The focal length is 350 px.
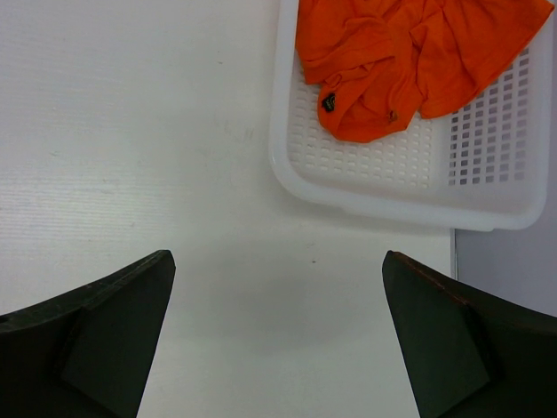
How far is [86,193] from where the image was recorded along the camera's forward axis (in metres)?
0.298

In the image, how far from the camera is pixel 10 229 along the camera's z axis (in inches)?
11.01

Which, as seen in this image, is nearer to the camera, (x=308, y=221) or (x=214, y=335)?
(x=214, y=335)

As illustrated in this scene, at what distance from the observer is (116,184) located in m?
0.306

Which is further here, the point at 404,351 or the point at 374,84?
the point at 374,84

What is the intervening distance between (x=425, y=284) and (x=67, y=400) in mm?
97

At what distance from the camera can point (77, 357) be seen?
80 mm

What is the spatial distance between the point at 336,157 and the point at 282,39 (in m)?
0.144

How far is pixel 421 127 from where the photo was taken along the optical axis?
396 millimetres

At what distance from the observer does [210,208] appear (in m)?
0.328

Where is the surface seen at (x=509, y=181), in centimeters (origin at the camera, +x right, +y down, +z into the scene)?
(22.4, -2.6, 33.7)

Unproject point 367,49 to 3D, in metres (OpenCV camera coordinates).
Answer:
(0.086, -0.154, 0.337)

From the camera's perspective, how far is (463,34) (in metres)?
0.353

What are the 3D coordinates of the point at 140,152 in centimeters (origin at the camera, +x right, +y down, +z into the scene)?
(-12.4, -5.1, 31.4)

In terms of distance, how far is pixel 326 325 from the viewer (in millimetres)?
355

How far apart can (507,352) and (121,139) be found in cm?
31.7

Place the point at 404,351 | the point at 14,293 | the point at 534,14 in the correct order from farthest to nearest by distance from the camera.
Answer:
1. the point at 534,14
2. the point at 14,293
3. the point at 404,351

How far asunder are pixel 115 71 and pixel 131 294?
27.2cm

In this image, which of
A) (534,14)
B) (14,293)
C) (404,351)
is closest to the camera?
(404,351)

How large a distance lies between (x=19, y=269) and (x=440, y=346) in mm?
314

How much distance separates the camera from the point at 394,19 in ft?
1.130

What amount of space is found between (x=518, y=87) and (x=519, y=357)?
372 millimetres

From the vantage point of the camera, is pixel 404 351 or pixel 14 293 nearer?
pixel 404 351
